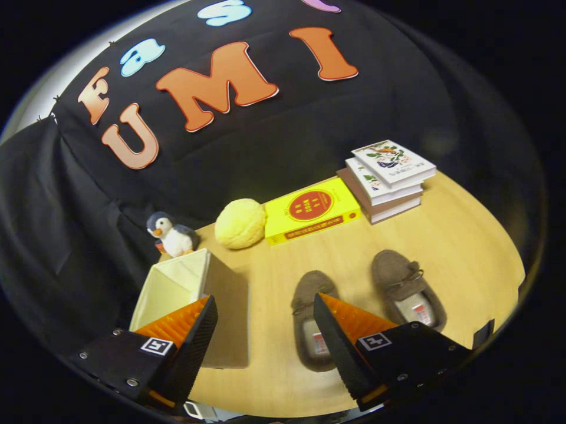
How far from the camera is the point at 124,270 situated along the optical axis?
2.504ft

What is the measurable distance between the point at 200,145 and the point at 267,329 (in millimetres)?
682

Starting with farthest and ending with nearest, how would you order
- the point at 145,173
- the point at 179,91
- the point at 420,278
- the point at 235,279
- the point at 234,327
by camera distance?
the point at 145,173 > the point at 179,91 > the point at 235,279 > the point at 234,327 > the point at 420,278

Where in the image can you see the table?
(459,247)

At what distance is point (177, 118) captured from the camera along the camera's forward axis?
1.744ft

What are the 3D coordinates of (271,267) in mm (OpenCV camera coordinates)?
(-26, 155, 451)

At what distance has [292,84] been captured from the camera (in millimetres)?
496

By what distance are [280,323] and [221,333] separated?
0.119 m

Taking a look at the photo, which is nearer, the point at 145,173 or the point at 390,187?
the point at 390,187

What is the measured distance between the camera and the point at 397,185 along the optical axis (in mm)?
395

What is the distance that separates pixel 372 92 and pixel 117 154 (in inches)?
42.70

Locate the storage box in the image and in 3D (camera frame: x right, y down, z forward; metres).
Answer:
(182, 294), at (-0.261, 0.251, 0.415)

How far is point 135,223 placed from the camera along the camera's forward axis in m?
0.823

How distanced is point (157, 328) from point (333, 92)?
742 millimetres

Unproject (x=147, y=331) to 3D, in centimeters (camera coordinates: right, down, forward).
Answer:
(-7.3, 7.7, 6.7)

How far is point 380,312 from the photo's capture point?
25.7 centimetres

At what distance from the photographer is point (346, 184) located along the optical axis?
545 millimetres

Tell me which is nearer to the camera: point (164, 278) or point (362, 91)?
point (164, 278)

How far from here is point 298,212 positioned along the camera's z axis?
522 mm
